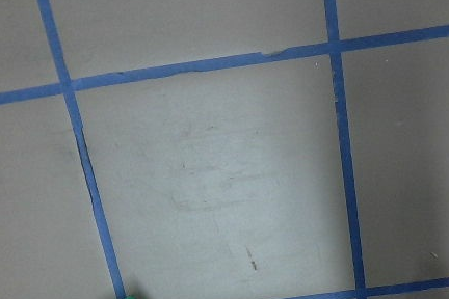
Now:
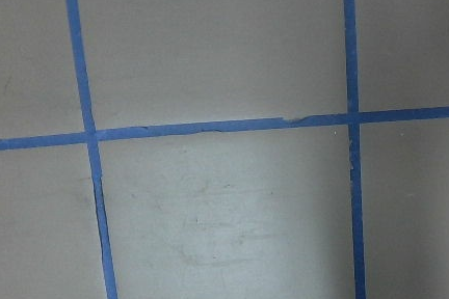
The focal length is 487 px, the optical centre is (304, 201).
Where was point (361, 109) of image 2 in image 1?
[341, 37]
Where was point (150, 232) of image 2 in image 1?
[138, 180]
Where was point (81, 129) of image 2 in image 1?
[56, 80]
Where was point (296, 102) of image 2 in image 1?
[274, 34]
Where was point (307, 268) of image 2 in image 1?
[299, 206]
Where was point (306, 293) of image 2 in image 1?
[300, 231]
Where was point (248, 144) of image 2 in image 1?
[228, 83]
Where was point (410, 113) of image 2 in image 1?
[393, 37]
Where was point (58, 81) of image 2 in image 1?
[26, 31]
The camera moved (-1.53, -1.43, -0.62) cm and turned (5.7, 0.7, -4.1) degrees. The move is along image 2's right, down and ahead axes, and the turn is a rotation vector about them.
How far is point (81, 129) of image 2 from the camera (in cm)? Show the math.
Same point in image 1: (56, 80)
Lens distortion: small
With the camera's turn undone = (56, 80) rotated by (-5.7, -0.7, 4.1) degrees = (61, 113)
Shift in x = 61 − 81 = -20 px
Pixels from centre = 61 − 304 = -243 px
Depth = (focal length × move right − pixels from centre × move ahead) / shift = (487 × (-1.53) − (-243) × (-0.62)) / (-20) = (-745.11 − 150.66) / (-20) = -895.77 / (-20) = 44.8 cm
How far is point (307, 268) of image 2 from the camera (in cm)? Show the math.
Same point in image 1: (299, 206)
Lens distortion: small
With the camera's turn undone = (299, 206) rotated by (-5.7, -0.7, 4.1) degrees = (291, 254)
Shift in x = 291 − 307 = -16 px
Pixels from centre = 291 − 304 = -13 px
Depth = (focal length × move right − pixels from centre × move ahead) / shift = (487 × (-1.53) − (-13) × (-0.62)) / (-16) = (-745.11 − 8.06) / (-16) = -753.17 / (-16) = 47.1 cm
